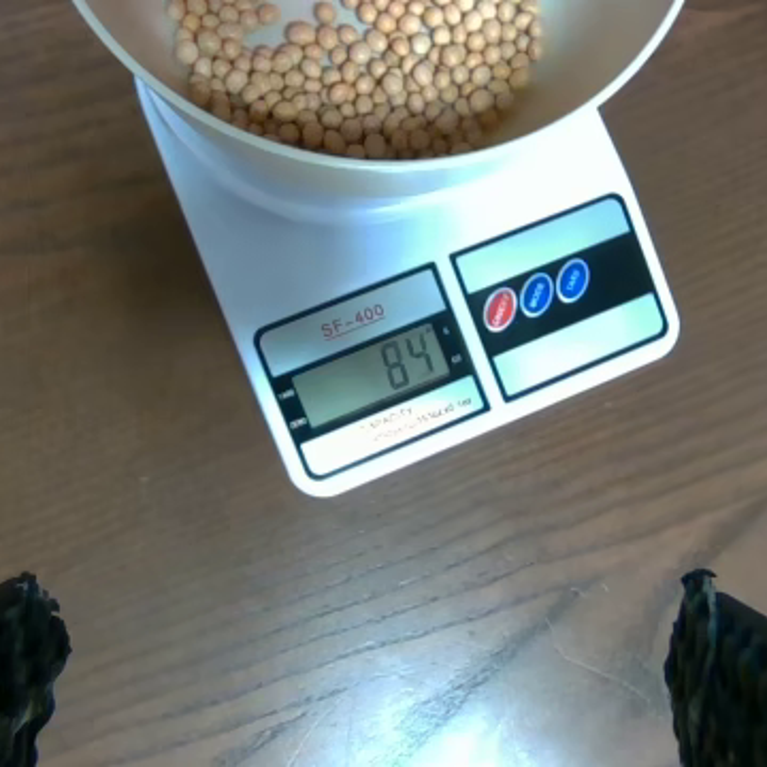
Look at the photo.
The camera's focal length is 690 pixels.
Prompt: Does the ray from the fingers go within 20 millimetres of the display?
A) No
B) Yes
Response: A

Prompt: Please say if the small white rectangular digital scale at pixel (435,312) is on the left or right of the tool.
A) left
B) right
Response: B

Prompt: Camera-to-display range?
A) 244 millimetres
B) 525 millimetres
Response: A

